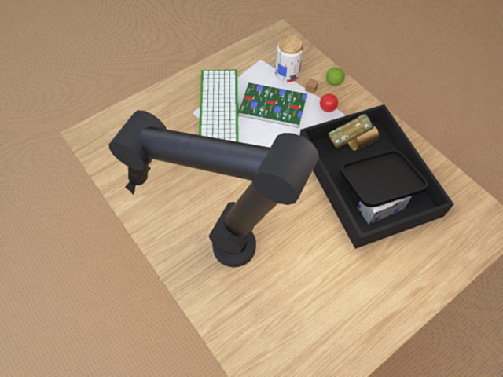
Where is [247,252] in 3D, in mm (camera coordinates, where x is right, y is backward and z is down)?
(-12, -1274, 176)

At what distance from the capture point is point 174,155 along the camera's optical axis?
96.9 centimetres

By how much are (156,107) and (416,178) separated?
878 mm

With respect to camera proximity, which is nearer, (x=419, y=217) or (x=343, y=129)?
(x=419, y=217)

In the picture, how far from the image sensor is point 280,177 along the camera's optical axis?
81.4 centimetres

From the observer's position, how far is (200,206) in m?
1.39

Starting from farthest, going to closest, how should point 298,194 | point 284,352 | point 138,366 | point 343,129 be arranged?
point 138,366
point 343,129
point 284,352
point 298,194

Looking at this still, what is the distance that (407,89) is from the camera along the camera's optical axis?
2535mm

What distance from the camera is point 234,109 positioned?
1563 mm

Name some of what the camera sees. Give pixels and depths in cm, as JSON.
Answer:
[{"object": "tray", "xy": [383, 178], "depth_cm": 135.6}, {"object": "jar", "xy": [288, 58], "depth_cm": 155.1}]

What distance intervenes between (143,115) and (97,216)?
1190 millimetres

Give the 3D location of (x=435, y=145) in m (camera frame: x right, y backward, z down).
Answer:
(0.932, -2.337, -0.217)

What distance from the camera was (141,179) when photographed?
1.19m

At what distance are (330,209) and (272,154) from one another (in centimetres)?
58.8

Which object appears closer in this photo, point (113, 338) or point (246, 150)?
point (246, 150)

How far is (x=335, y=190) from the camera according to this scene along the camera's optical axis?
4.378ft

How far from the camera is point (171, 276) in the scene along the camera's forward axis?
1.27 meters

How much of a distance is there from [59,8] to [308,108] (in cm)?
203.6
